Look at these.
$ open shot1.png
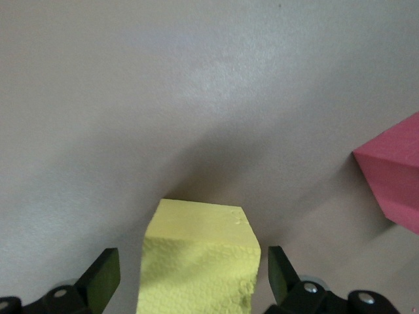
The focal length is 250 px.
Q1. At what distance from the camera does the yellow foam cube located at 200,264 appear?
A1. 0.122 metres

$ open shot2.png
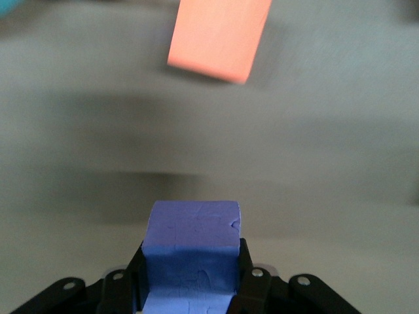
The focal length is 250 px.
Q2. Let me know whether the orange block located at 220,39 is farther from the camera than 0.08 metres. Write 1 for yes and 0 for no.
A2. 1

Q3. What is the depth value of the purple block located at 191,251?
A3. 0.136 metres

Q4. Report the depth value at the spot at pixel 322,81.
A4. 0.244 metres

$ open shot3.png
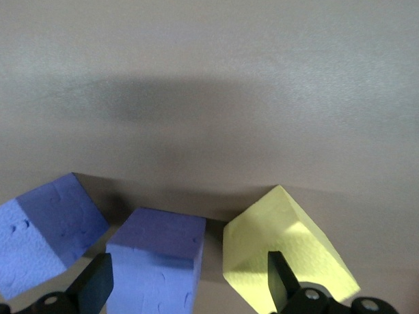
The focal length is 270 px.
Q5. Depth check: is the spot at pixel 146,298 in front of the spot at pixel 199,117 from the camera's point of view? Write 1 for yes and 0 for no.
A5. 1

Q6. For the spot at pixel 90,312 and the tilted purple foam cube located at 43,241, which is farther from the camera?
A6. the tilted purple foam cube located at 43,241

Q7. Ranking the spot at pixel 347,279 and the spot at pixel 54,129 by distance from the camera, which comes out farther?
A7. the spot at pixel 54,129

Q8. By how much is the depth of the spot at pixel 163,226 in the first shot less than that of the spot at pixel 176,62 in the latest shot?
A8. 0.063 metres

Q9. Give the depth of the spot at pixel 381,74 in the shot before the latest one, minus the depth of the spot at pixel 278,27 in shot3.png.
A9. 0.058 metres

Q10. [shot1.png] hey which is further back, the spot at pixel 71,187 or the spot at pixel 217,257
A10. the spot at pixel 71,187

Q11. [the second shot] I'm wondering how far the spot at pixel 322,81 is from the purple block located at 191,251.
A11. 0.203 metres

